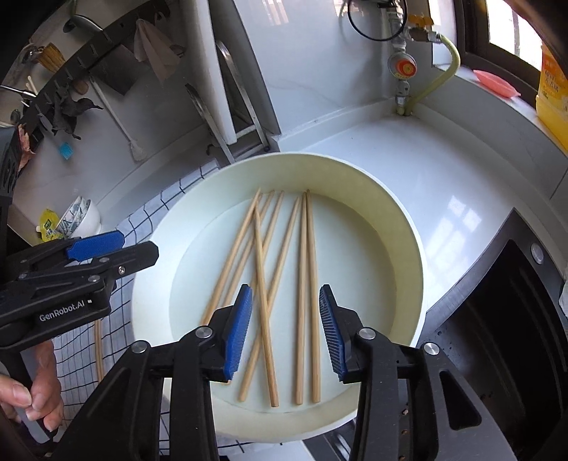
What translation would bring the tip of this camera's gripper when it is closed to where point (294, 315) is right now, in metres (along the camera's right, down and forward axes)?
(0.008, 0.034, 0.073)

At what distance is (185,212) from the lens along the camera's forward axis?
0.856 feet

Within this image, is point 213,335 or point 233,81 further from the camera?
point 233,81

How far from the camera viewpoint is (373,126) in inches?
14.48

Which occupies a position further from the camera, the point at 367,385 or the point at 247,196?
the point at 247,196

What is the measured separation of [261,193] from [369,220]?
0.487 ft

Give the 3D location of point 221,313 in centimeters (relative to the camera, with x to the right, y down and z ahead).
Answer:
(-2.9, 3.3, 9.3)

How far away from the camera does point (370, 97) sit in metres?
0.351

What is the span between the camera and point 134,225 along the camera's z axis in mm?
372

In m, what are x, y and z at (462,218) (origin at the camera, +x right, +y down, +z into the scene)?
(0.246, -0.032, 0.228)

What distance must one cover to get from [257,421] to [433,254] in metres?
0.257

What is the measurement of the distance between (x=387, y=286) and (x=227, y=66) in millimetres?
360

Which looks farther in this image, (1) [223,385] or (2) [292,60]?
(2) [292,60]

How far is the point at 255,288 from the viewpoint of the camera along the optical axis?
0.739ft

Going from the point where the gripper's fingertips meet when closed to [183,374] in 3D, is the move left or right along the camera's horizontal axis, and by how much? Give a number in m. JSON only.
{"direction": "left", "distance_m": 0.034}

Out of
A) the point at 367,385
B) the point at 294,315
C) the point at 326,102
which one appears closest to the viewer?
the point at 367,385

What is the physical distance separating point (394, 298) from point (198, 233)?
0.256 metres

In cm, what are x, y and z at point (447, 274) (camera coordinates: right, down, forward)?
(19.0, 3.8, 20.1)

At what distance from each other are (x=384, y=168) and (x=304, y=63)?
0.213 metres

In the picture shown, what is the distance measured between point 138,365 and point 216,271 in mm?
199

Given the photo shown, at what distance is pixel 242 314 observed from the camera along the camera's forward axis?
9.6 centimetres

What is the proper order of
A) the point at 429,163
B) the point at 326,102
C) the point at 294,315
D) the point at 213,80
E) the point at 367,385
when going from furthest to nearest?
the point at 326,102 > the point at 429,163 > the point at 213,80 > the point at 294,315 > the point at 367,385

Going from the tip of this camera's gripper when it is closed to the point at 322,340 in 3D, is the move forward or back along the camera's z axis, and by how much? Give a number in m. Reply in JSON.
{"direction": "forward", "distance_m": 0.054}

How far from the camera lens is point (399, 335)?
0.477 ft

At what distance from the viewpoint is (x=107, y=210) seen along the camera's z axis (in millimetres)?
489

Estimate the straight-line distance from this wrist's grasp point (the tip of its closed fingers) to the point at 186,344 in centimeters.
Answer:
7.2

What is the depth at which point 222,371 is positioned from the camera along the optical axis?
6.3 centimetres
